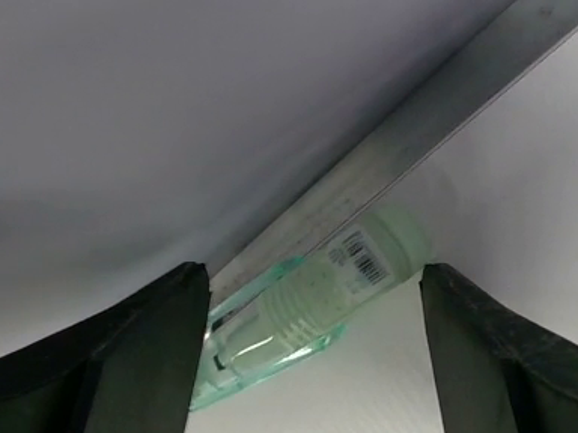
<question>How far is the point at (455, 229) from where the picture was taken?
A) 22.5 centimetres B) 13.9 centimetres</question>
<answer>B</answer>
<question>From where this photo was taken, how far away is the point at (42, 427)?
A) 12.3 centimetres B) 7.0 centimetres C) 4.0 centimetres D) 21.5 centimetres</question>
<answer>B</answer>
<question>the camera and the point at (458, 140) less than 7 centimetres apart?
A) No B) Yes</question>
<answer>A</answer>
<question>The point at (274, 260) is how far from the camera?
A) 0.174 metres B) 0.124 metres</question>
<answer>A</answer>
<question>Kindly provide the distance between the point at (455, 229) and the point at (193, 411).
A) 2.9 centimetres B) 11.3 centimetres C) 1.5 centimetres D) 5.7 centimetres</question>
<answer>B</answer>
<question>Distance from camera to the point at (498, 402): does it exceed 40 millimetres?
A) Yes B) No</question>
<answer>A</answer>
